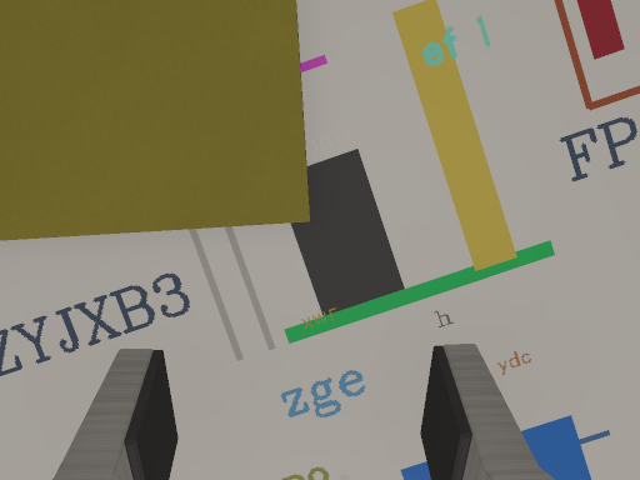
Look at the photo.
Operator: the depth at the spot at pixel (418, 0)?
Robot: 4.5 inches
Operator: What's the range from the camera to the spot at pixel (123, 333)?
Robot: 4.8 inches
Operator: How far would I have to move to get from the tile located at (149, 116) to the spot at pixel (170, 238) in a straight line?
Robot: 1.0 inches
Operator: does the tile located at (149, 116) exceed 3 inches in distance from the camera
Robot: yep
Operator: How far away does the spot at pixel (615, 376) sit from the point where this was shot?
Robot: 4.8 inches
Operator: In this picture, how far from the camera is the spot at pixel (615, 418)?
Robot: 4.9 inches
